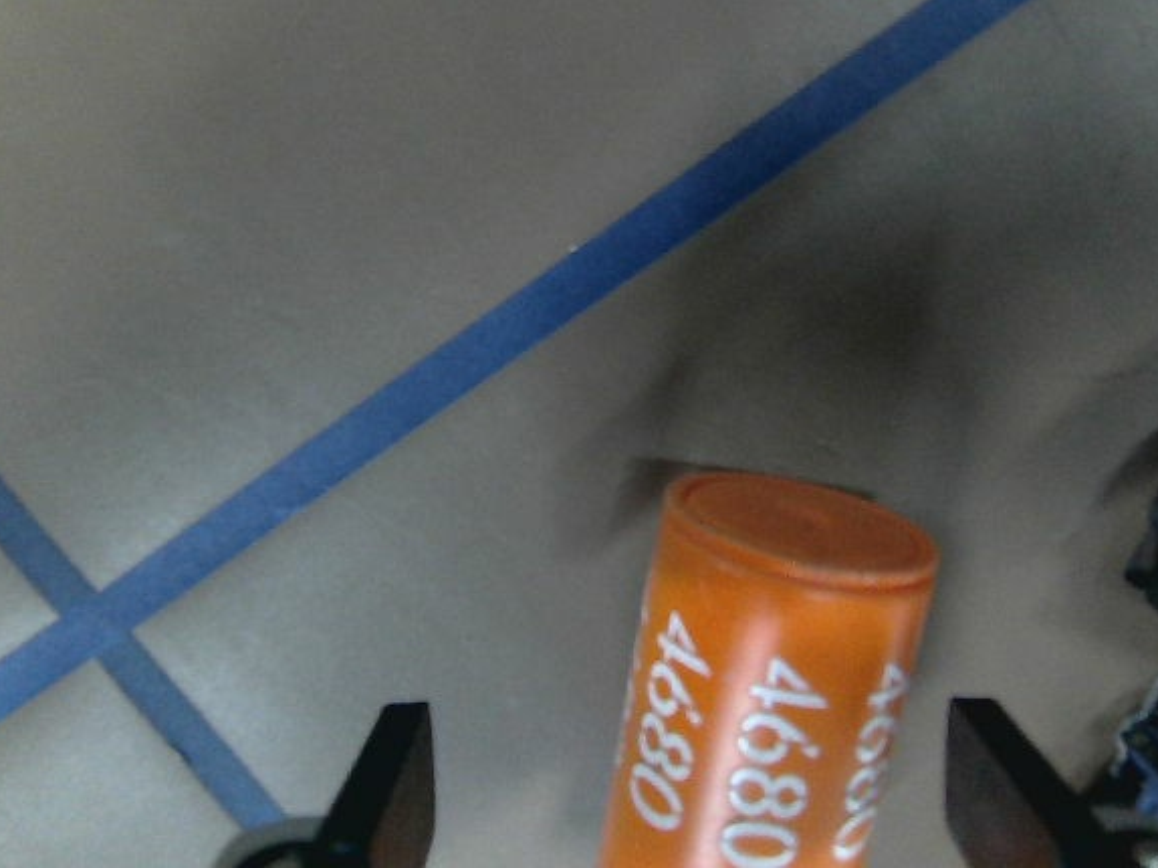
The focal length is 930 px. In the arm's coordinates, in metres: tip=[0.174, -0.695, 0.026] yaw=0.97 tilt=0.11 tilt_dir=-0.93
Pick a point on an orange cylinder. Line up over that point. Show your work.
Orange cylinder: at (787, 586)
Where the gripper would land: (696, 722)
Offset right in the picture ≈ 0.012 m
Offset up in the picture ≈ 0.032 m
Picture right, in the arm's axes = (cos(yaw), sin(yaw)) = (cos(0.97), sin(0.97)) = (0.565, 0.825)
Picture up, in the arm's axes = (-sin(yaw), cos(yaw)) = (-0.825, 0.565)
Move = offset right · picture right + offset up · picture up = 0.012 · (0.565, 0.825) + 0.032 · (-0.825, 0.565) = (-0.020, 0.028) m
Target = tip + move = (0.174, -0.695) + (-0.020, 0.028) = (0.154, -0.667) m
Distance to move = √((-0.020)² + 0.028²) = 0.034 m
Already lined up (within 0.02 m)? 0.034 ≥ 0.02, so no
